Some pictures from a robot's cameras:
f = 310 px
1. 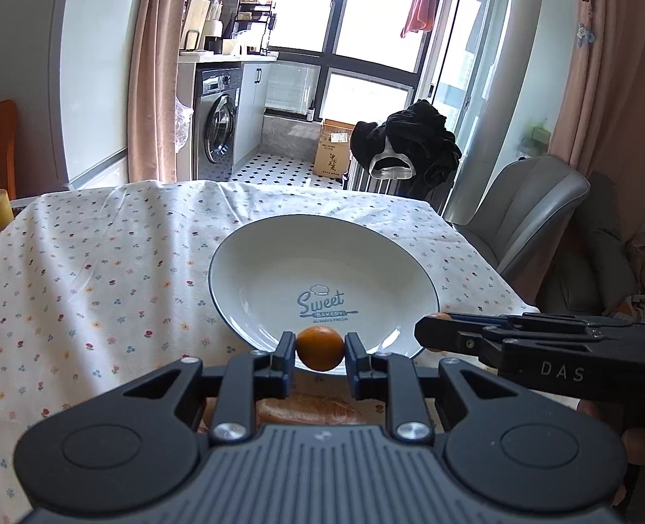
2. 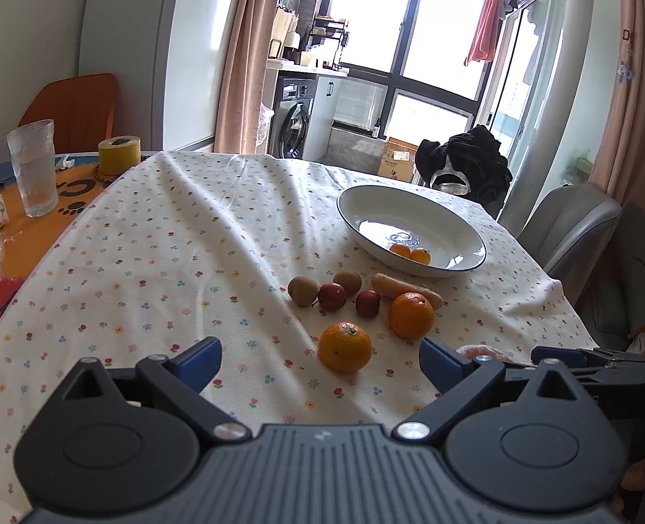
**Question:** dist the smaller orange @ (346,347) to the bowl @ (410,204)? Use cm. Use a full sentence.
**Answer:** The distance from the smaller orange @ (346,347) to the bowl @ (410,204) is 32cm.

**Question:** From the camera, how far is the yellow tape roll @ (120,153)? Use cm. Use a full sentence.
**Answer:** From the lens, the yellow tape roll @ (120,153) is about 42cm away.

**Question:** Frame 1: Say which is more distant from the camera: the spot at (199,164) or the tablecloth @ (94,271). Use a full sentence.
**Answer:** Seen from the camera, of the spot at (199,164) and the tablecloth @ (94,271) the further one is the spot at (199,164).

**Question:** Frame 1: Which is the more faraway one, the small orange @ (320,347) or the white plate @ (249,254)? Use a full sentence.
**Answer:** Ranking the small orange @ (320,347) and the white plate @ (249,254) by depth, the farther comes out as the white plate.

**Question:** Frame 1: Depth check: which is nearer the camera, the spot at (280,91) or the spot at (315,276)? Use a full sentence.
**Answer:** Between the spot at (280,91) and the spot at (315,276), the lens is nearest to the spot at (315,276).

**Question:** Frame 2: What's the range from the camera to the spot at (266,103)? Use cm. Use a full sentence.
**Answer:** The distance between the lens and the spot at (266,103) is 155cm.

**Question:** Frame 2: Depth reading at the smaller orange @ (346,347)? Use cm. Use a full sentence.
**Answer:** The camera depth at the smaller orange @ (346,347) is 22cm.

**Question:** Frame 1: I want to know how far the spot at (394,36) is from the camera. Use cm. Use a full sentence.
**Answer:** Seen from the camera, the spot at (394,36) lies at a depth of 211cm.

